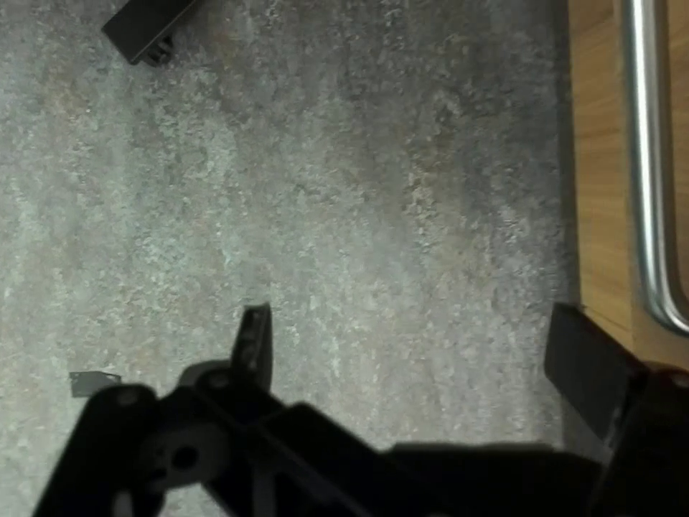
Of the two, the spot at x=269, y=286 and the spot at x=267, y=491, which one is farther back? the spot at x=269, y=286
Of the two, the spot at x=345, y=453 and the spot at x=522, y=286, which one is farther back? the spot at x=522, y=286
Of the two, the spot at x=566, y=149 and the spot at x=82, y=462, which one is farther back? the spot at x=566, y=149
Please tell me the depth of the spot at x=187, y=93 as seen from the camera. 0.864 metres from the camera.
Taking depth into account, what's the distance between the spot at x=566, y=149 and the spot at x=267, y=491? My estimate is 0.879 metres.
